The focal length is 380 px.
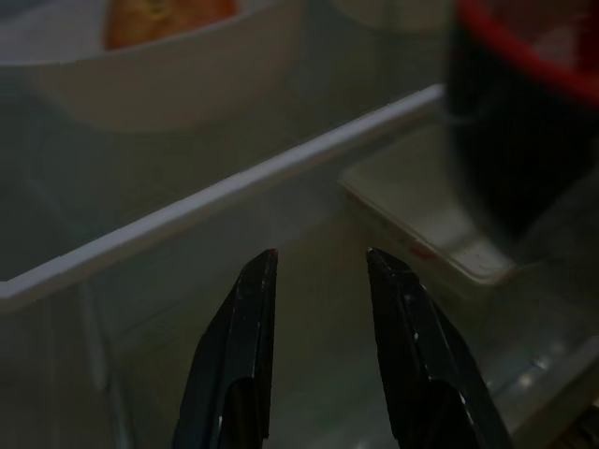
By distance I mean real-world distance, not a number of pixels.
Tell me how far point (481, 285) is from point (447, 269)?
27 mm

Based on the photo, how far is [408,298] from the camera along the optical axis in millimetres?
81

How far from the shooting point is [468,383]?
0.066m

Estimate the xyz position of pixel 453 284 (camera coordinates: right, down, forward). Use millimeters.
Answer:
(116, 47, 293)

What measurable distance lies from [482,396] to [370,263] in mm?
46

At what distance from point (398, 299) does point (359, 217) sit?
0.924ft

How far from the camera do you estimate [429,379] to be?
0.215 ft

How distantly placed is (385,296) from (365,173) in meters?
0.286

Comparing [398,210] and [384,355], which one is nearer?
[384,355]

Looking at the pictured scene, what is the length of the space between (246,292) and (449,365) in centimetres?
4.3

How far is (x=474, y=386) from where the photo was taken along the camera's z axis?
6.6 cm

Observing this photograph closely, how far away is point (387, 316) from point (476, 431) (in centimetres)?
3.0

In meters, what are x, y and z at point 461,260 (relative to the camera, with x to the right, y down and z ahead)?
(0.116, 0.027, 0.279)

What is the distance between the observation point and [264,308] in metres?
0.080

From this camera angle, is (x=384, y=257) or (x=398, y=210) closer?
(x=384, y=257)

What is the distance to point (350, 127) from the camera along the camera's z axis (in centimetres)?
14.7

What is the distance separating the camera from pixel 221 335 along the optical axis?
7.4cm

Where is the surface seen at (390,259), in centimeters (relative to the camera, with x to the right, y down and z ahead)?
(2.3, 0.9, 9.9)

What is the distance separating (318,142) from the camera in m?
0.141

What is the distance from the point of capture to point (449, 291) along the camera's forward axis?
11.92 inches
